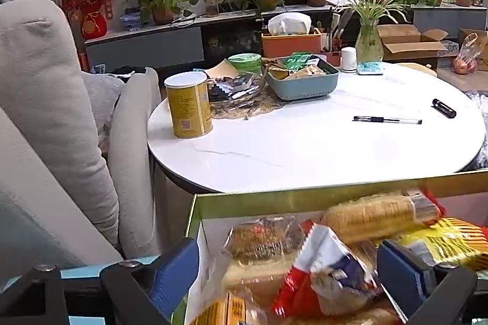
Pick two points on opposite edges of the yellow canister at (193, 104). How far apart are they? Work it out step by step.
Real span ≈ 7.8 cm
Edges: (168, 108), (209, 102)
Span in pixels = √((209 − 168)² + (108 − 102)²) = 41 px
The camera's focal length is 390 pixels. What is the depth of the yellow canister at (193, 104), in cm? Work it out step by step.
Distance = focal length × real span / span in pixels = 390 × 7.8 / 41 = 74.2 cm
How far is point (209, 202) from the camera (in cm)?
28.0
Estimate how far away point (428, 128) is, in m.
0.702
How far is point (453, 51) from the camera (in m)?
2.208
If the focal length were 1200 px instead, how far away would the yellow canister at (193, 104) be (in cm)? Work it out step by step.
Distance = focal length × real span / span in pixels = 1200 × 7.8 / 41 = 228.3 cm
